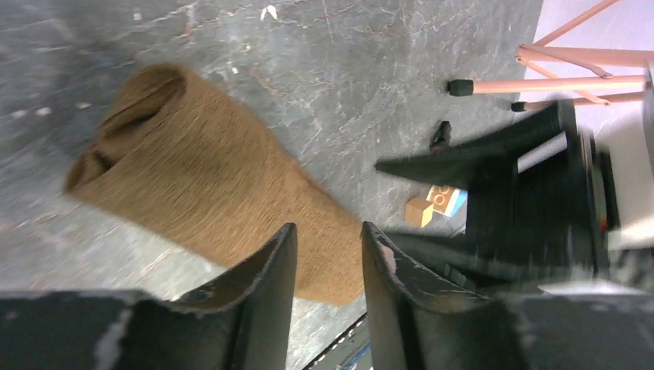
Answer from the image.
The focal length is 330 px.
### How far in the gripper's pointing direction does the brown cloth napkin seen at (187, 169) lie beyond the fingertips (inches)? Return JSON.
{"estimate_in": 0.4}

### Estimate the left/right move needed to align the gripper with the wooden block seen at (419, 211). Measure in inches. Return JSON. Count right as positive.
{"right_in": 4.2}

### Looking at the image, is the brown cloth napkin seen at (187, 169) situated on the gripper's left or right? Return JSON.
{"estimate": "left"}

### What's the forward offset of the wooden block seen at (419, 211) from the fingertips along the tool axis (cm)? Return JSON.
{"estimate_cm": 14.9}

